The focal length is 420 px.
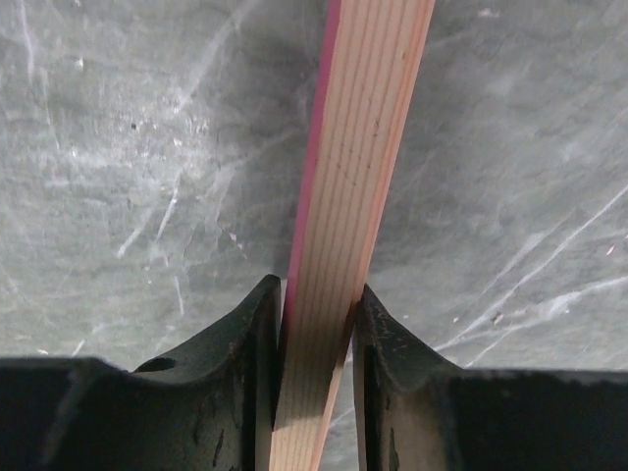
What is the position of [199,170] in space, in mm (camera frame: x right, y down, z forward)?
(-34, -20, 129)

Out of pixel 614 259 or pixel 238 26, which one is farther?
pixel 614 259

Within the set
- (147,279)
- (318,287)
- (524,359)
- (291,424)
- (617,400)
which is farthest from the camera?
(524,359)

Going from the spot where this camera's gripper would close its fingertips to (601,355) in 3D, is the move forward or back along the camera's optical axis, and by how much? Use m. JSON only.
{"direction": "forward", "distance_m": 0.058}

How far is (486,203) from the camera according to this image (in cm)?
14.4

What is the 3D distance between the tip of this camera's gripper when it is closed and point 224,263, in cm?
3.5

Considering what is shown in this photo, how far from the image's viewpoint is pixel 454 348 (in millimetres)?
193

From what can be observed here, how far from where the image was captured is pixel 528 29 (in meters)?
0.110

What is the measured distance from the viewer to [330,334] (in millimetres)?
106

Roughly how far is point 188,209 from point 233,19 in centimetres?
5.9

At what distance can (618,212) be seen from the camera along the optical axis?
5.92 inches

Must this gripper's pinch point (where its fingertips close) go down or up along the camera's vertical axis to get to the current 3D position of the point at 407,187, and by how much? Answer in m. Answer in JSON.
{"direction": "up", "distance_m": 0.034}

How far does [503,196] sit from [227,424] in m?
0.119

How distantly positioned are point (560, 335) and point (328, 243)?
15.7cm

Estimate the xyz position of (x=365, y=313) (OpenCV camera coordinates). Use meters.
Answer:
(0.013, 0.020, 0.108)

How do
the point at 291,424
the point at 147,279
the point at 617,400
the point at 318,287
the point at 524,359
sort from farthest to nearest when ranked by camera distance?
the point at 524,359 → the point at 147,279 → the point at 291,424 → the point at 318,287 → the point at 617,400

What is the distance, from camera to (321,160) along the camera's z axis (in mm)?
87

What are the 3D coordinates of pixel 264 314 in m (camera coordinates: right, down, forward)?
(-0.013, 0.020, 0.110)

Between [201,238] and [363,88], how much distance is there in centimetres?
8.4

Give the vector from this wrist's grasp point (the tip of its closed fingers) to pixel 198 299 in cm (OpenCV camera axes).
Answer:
(-4.6, 0.6, 1.2)

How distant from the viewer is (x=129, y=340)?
6.82 inches

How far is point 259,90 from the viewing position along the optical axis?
116 mm

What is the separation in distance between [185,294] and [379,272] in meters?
0.073

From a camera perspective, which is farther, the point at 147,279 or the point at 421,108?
the point at 147,279

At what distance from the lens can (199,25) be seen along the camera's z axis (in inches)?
4.14

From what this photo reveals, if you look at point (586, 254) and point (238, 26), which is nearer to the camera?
point (238, 26)

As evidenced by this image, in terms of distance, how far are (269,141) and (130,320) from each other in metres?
0.093
